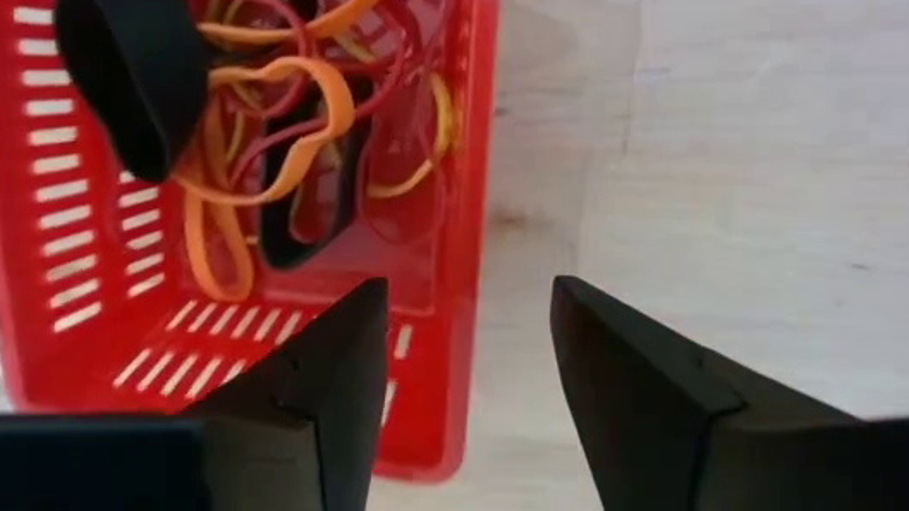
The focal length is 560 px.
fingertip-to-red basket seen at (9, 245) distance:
109 millimetres
